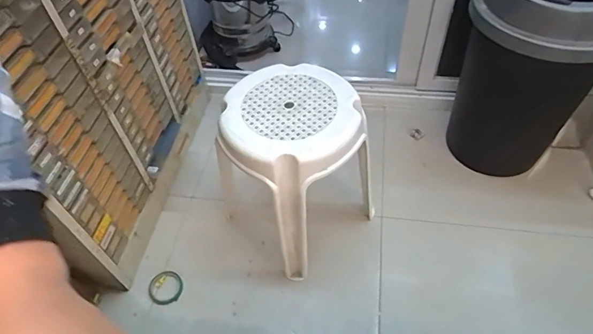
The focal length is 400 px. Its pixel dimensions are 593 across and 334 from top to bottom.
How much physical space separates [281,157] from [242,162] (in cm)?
8.9

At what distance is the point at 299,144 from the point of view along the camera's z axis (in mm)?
802

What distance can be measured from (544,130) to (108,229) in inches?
51.57

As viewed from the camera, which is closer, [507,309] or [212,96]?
[507,309]

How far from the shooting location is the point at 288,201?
88.7cm

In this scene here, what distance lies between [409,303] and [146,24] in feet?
3.629

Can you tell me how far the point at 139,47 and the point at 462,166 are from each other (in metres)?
1.035

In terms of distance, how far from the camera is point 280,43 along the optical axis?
1929 millimetres

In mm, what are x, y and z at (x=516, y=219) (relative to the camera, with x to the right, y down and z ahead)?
(648, 154, 1173)

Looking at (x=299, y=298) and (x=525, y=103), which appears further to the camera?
(x=525, y=103)

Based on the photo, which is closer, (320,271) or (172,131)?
(320,271)

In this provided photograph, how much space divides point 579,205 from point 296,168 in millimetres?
955

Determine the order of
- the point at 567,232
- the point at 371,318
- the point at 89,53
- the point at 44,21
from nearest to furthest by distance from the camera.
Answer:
the point at 44,21, the point at 89,53, the point at 371,318, the point at 567,232

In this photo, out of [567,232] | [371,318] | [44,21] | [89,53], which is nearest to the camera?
[44,21]

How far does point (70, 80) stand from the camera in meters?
0.800

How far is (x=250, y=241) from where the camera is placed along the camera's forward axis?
1170 millimetres

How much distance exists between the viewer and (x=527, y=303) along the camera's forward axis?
45.68 inches

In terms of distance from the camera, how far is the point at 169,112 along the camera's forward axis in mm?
1231

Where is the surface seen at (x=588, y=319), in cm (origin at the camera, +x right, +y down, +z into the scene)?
(81.2, 42.3, 110.6)

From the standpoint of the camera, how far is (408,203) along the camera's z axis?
121.3 centimetres

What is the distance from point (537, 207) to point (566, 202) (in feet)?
0.358

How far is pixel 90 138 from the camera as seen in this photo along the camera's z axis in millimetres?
885

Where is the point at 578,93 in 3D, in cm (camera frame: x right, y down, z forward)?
(75.5, -19.6, 106.8)
